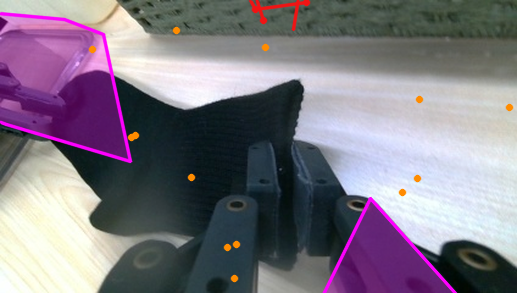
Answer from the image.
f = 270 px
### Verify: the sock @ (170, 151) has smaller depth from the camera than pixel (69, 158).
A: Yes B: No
A

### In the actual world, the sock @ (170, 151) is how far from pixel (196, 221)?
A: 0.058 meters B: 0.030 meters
A

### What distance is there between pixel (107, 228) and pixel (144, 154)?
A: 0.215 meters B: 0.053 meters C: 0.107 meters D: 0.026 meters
B

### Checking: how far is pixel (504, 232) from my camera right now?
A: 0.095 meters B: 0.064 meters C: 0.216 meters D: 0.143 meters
A

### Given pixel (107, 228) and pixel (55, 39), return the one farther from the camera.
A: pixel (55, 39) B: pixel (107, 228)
A

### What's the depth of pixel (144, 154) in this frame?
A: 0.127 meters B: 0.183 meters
B

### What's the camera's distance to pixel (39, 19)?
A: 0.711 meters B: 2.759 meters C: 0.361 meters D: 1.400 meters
C

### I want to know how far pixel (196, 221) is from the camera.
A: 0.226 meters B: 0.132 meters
B

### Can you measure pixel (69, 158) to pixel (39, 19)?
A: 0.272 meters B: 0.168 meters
A

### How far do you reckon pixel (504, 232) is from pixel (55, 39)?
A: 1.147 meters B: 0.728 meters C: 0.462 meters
C

